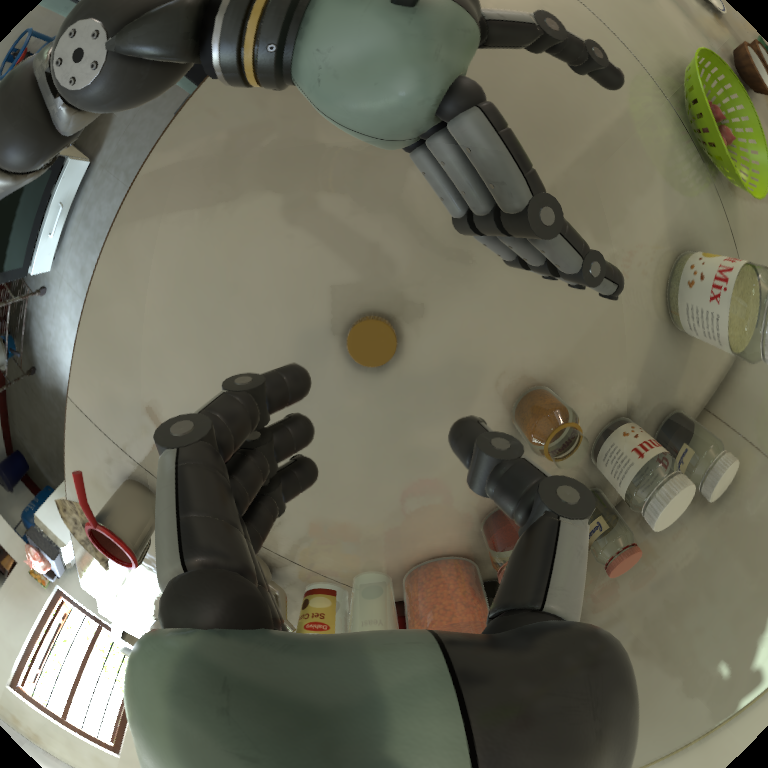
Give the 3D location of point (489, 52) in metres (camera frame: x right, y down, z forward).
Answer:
(0.090, -0.283, 0.143)

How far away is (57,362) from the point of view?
107.4 cm

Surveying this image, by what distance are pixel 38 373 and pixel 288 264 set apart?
2318mm

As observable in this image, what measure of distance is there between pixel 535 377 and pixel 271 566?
1.387 feet

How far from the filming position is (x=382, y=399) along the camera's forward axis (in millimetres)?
270

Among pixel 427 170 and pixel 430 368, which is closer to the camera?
pixel 427 170

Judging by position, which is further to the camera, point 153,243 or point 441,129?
point 153,243

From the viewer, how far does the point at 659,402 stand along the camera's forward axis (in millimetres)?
287

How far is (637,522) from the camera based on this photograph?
12.22 inches

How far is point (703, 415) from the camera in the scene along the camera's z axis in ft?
0.962

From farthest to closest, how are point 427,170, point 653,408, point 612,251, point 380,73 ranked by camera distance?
point 653,408 > point 612,251 > point 427,170 > point 380,73

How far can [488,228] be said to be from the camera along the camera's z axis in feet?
0.374

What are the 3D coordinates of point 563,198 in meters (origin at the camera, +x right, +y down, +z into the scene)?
(0.153, -0.158, 0.200)

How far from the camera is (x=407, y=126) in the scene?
0.261 ft

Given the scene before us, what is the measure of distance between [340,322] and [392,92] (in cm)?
18.5

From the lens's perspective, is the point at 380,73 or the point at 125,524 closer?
the point at 380,73

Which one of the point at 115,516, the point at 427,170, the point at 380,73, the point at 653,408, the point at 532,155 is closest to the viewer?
the point at 380,73

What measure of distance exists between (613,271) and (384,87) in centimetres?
11.5

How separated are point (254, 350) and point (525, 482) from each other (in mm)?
230

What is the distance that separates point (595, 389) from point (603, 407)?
0.031 metres

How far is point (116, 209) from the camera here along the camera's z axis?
0.823 m

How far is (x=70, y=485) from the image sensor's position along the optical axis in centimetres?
32.5

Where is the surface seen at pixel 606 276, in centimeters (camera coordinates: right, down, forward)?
(9.4, -4.6, 10.2)
